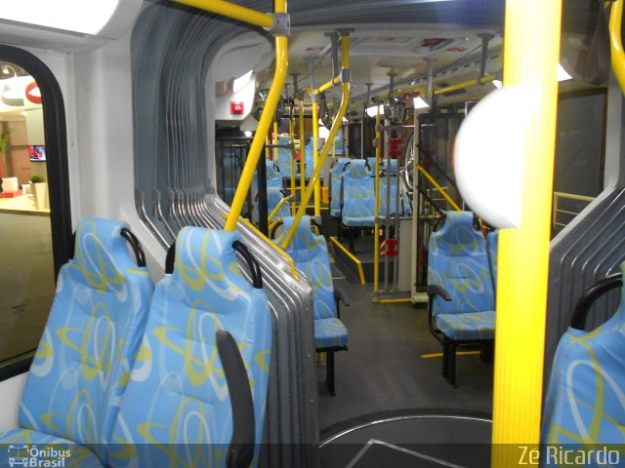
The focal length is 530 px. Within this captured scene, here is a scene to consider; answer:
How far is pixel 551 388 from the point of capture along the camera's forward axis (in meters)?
1.80

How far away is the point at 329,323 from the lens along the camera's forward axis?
4082 millimetres

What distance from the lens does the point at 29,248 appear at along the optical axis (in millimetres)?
8742

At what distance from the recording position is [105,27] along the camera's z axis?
2221 mm

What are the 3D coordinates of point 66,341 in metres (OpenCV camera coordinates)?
(-1.13, 0.50, 2.43)

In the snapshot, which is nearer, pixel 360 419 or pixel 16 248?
pixel 360 419

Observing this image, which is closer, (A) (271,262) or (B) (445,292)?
(A) (271,262)

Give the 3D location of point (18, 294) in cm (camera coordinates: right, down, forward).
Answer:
(-354, 73, 637)

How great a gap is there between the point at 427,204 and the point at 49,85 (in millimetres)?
4420

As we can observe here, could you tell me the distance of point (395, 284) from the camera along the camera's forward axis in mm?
6492

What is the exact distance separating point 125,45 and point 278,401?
6.37 ft

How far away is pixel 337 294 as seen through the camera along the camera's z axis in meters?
4.26

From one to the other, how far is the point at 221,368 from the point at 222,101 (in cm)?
326

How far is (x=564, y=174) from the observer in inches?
191

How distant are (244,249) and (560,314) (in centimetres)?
189

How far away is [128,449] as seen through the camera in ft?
6.77

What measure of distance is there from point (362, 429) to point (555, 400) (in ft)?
6.64

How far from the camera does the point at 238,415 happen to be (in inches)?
66.6

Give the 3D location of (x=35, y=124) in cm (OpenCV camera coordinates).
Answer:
(-239, -95, 457)

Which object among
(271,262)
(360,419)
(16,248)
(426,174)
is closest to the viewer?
(271,262)

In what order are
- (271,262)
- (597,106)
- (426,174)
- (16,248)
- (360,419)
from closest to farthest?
(271,262) → (360,419) → (597,106) → (426,174) → (16,248)

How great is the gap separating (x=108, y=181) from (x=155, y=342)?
43.3 inches

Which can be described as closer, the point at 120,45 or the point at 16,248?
the point at 120,45
